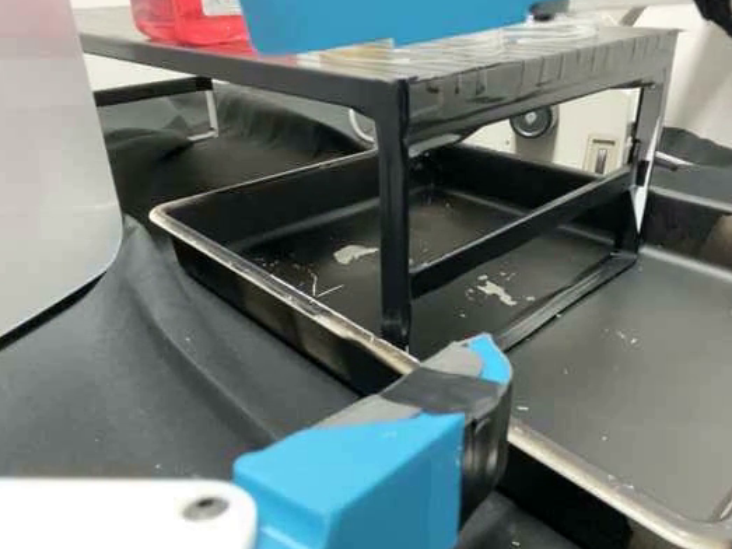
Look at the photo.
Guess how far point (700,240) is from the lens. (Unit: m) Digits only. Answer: 0.397
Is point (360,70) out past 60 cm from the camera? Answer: No
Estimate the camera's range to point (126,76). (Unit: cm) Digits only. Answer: 76.2
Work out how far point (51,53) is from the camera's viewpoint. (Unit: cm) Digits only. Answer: 35.9
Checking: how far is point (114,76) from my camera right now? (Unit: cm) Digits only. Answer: 75.8
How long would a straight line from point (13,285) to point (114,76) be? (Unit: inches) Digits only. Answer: 18.7
